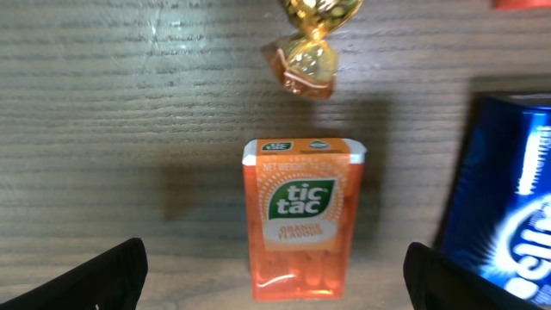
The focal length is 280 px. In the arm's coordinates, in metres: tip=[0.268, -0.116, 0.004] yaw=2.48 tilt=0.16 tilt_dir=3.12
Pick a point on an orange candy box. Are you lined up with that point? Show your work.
Orange candy box: pixel (306, 214)
Going straight down, the gripper lands at: (269, 256)
Gap right in the picture ≈ 0.012 m
Gap up in the picture ≈ 0.017 m
Picture right, in the arm's axes = (cos(yaw), sin(yaw)) = (cos(2.48), sin(2.48)) = (-0.789, 0.614)
Picture up, in the arm's axes = (-sin(yaw), cos(yaw)) = (-0.614, -0.789)
Move = gap right * picture right + gap up * picture up = 0.012 * (-0.789, 0.614) + 0.017 * (-0.614, -0.789) = (-0.020, -0.006) m
New position = tip + move = (0.268, -0.116) + (-0.020, -0.006) = (0.248, -0.122) m
Distance to move = sqrt((-0.020)^2 + (-0.006)^2) = 0.021 m
Lined up (within 0.02 m)? 0.021 >= 0.02, so no
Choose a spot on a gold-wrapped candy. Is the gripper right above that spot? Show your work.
Gold-wrapped candy: pixel (306, 52)
Going straight down, the gripper lands at: (269, 256)
Gap right in the picture ≈ 0.013 m
Gap up in the picture ≈ 0.067 m
Picture right, in the arm's axes = (cos(yaw), sin(yaw)) = (cos(2.48), sin(2.48)) = (-0.789, 0.614)
Picture up, in the arm's axes = (-sin(yaw), cos(yaw)) = (-0.614, -0.789)
Move = gap right * picture right + gap up * picture up = 0.013 * (-0.789, 0.614) + 0.067 * (-0.614, -0.789) = (-0.051, -0.045) m
New position = tip + move = (0.268, -0.116) + (-0.051, -0.045) = (0.217, -0.161) m
Distance to move = sqrt((-0.051)^2 + (-0.045)^2) = 0.068 m
Lined up (within 0.02 m)? 0.068 >= 0.02, so no
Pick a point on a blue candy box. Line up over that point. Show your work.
Blue candy box: pixel (508, 198)
Going straight down, the gripper lands at: (269, 256)
Gap right in the picture ≈ 0.075 m
Gap up in the picture ≈ 0.023 m
Picture right, in the arm's axes = (cos(yaw), sin(yaw)) = (cos(2.48), sin(2.48)) = (-0.789, 0.614)
Picture up, in the arm's axes = (-sin(yaw), cos(yaw)) = (-0.614, -0.789)
Move = gap right * picture right + gap up * picture up = 0.075 * (-0.789, 0.614) + 0.023 * (-0.614, -0.789) = (-0.073, 0.028) m
New position = tip + move = (0.268, -0.116) + (-0.073, 0.028) = (0.195, -0.088) m
Distance to move = sqrt((-0.073)^2 + 0.028^2) = 0.078 m
Lined up before the move (within 0.02 m)? 0.078 >= 0.02, so no
